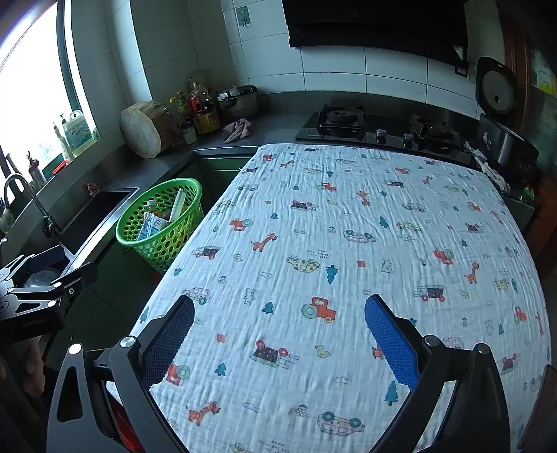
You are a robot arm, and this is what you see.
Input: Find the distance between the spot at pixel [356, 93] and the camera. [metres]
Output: approx. 0.863 m
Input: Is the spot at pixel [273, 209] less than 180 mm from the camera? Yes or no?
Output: no
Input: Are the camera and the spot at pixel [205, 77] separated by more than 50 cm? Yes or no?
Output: yes
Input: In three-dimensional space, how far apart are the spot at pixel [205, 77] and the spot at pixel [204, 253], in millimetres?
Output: approx. 1223 mm
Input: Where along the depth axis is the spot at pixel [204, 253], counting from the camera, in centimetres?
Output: approx. 37.3 cm
